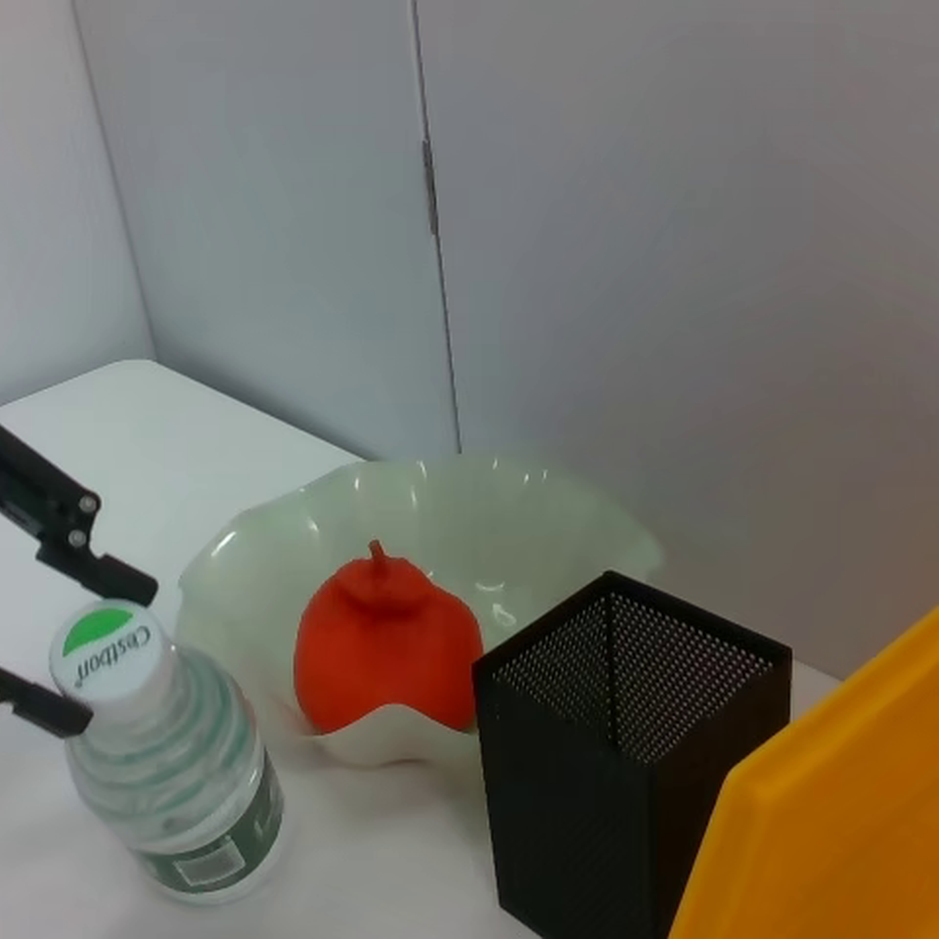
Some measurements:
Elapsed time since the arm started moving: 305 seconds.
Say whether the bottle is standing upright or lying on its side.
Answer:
The bottle is standing upright.
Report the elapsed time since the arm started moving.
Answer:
The elapsed time is 305 seconds.
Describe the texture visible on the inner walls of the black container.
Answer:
The inner walls have a mesh texture with many small holes.
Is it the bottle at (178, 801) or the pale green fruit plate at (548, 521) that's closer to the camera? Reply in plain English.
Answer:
Between the bottle at (178, 801) and the pale green fruit plate at (548, 521), the lens is nearest to the bottle.
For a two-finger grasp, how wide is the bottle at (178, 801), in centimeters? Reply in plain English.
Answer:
Width-wise, the bottle at (178, 801) comes in at 6.8 cm.
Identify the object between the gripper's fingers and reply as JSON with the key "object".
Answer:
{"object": "bottle"}
